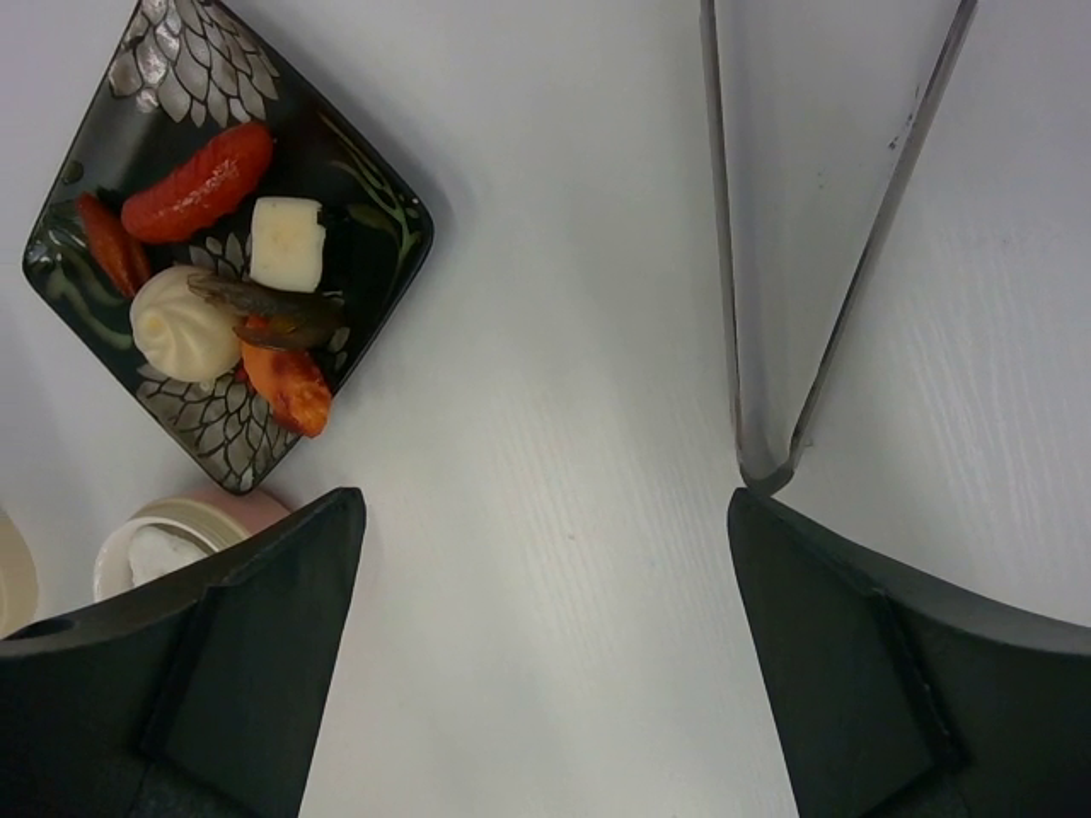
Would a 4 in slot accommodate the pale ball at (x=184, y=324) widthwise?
Yes.
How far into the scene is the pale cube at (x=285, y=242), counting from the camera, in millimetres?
Close to 305 mm.
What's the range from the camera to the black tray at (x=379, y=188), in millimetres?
301 mm.
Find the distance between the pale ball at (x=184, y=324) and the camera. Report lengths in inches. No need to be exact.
The camera is 13 in from the pale ball at (x=184, y=324).
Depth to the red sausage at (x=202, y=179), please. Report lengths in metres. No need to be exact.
Somewhere near 0.31 m.
